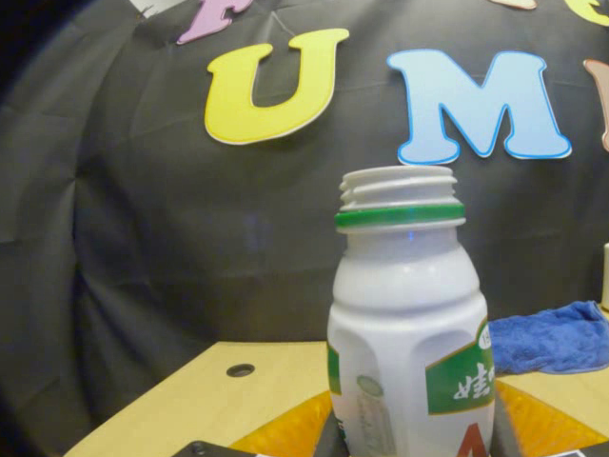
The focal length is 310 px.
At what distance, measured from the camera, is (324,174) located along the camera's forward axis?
609 mm

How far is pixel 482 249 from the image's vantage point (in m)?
0.518

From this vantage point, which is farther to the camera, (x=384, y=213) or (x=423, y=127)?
(x=423, y=127)

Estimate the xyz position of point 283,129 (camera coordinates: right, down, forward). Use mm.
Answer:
(-58, -234, 624)

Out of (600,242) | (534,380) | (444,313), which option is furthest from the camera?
(600,242)

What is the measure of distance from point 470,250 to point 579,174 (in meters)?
0.342

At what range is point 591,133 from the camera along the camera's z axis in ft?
1.450

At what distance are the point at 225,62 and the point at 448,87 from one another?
0.568m

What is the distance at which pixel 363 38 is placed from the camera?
23.64 inches

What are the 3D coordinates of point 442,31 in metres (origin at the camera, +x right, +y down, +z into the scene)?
(0.272, -0.566, 0.551)

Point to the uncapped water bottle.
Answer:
[407, 351]

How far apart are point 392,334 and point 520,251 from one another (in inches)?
23.08

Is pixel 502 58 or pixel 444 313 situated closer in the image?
pixel 444 313

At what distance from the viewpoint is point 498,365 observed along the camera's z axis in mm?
323

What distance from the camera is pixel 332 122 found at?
609 millimetres

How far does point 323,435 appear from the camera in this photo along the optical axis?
8.8 centimetres

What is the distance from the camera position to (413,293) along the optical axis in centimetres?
7.4

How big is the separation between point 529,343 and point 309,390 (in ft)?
1.195
